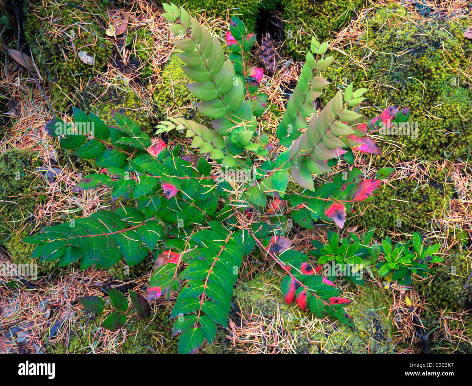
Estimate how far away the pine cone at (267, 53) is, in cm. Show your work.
Endpoints: (263, 35), (271, 75)
Actual span ≈ 32.3 cm
Span in the image = √((271 - 263)² + (75 - 35)²) = 41 px
Focal length ≈ 300 px
Distance from the camera = focal length · actual span / span in the image = 300 · 32.3 / 41 = 236.3 cm
